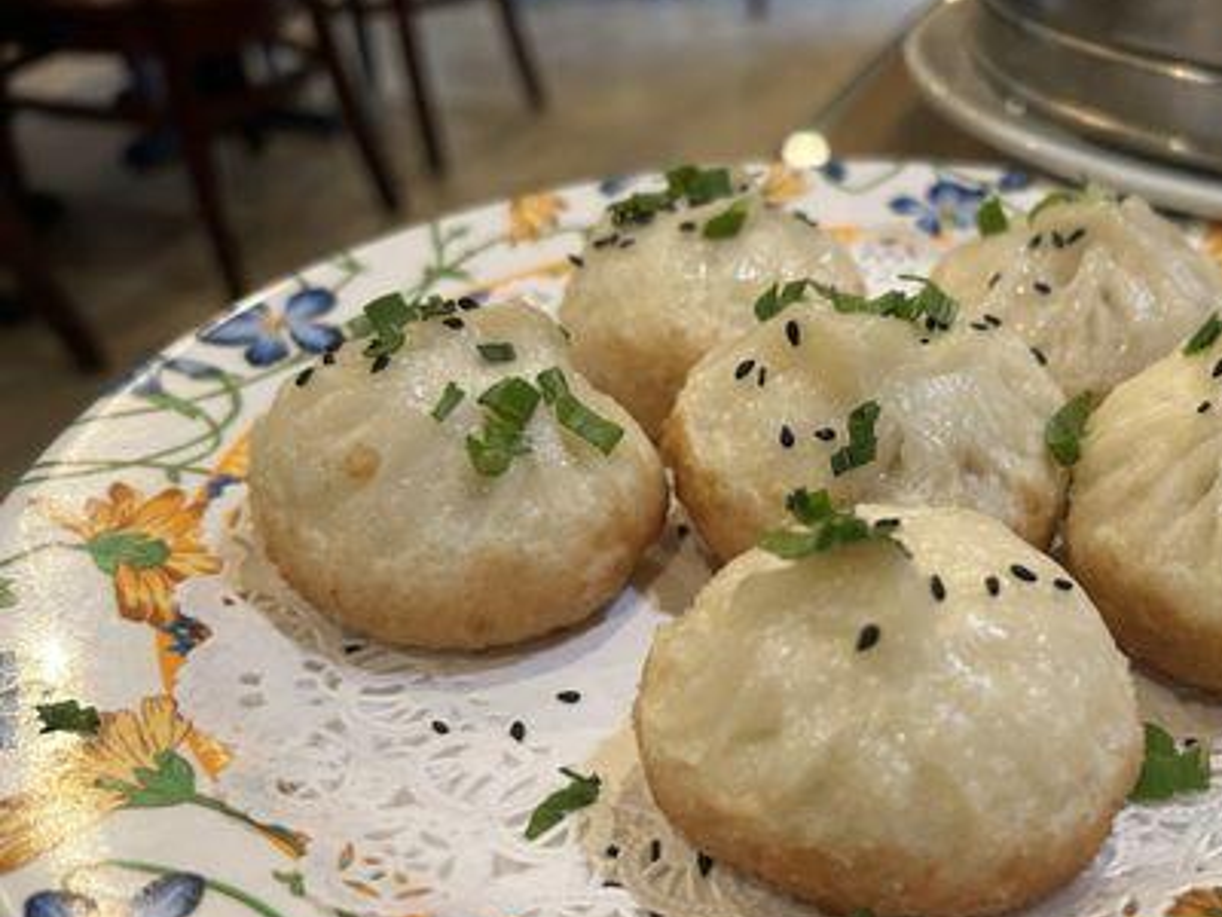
Query: Work out how far the steamed bun at <893, 722> is from the camera's viewpoint. Measure in cm.
Result: 25.4 cm.
Query: From where this photo was taken, how far away is the white lace doily at <627, 872> (cm)?
Result: 26.5 cm.
Query: Where along the depth axis is the point at <401, 777>, counting from the camera (cm)?
Result: 27.9 cm.
Query: Checking: how far is the point at <401, 646> from my camera right now (cm)?
Result: 30.4 cm.
Query: Calculate the distance from the steamed bun at <893, 722> to the white lace doily at <627, 872>. Measure in cm.
Result: 3.8 cm.
